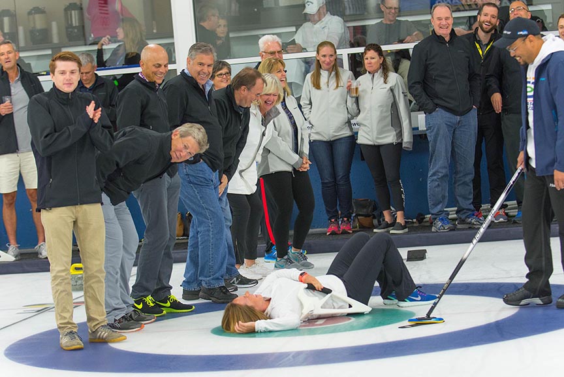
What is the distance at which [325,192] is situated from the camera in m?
15.8

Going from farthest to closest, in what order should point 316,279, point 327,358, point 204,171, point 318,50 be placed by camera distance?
point 318,50, point 204,171, point 316,279, point 327,358

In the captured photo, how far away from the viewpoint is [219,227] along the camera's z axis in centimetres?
1098

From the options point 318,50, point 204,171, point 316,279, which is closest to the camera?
point 316,279

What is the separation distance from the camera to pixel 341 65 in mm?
17047

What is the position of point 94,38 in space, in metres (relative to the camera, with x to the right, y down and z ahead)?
(-2.06, -1.64, 17.59)

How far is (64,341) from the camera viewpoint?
895 cm

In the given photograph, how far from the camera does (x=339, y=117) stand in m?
15.7

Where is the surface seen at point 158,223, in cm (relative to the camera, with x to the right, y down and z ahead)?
(-77, 22, 1009)

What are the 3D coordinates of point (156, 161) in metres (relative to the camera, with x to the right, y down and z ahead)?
(-0.72, -0.16, 9.23)

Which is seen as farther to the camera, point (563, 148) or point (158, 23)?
point (158, 23)

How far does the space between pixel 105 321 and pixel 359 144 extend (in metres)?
7.05

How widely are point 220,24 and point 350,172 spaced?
2.22 m

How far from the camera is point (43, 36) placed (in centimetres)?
1777

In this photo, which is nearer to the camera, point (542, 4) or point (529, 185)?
point (529, 185)

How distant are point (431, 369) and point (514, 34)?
279 cm

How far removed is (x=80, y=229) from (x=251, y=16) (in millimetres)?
8716

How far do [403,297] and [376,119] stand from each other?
5.83 meters

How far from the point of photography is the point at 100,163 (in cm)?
896

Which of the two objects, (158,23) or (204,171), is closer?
(204,171)

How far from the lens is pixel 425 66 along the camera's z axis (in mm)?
15000

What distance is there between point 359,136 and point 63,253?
726cm

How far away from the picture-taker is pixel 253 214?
13.0 metres
